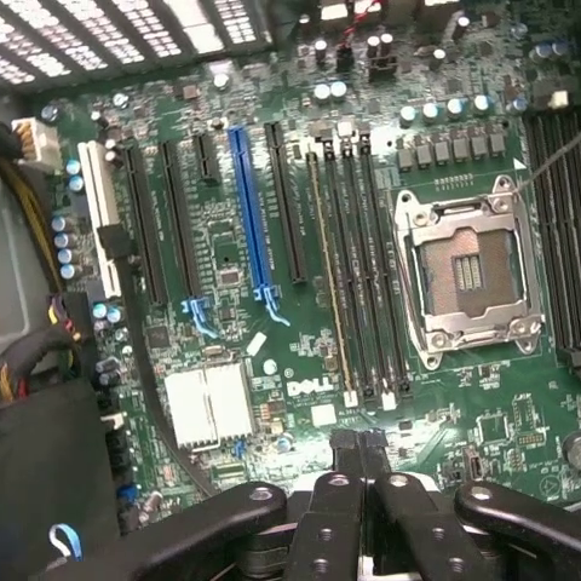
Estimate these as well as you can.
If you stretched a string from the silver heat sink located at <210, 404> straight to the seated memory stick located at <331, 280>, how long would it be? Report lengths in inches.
3.9 in.
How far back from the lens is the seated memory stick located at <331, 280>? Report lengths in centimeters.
26.9 cm.
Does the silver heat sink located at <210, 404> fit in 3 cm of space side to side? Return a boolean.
False
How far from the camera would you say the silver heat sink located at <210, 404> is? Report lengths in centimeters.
26.8 cm.
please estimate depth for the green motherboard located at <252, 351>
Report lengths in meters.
0.276 m.
